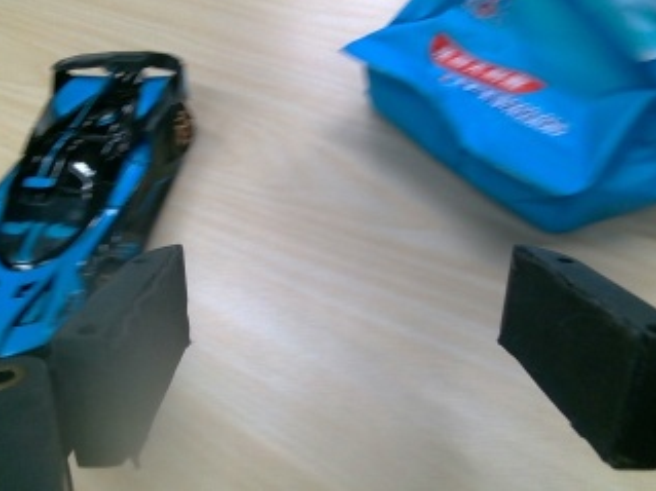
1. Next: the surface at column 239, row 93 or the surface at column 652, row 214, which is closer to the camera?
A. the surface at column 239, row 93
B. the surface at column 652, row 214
B
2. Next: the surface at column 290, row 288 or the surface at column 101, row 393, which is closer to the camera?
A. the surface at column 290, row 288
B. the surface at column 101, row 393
B
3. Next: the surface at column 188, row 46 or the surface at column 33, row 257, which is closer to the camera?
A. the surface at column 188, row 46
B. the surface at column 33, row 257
B
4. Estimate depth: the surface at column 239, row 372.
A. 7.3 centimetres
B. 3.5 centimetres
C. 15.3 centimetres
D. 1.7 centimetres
C
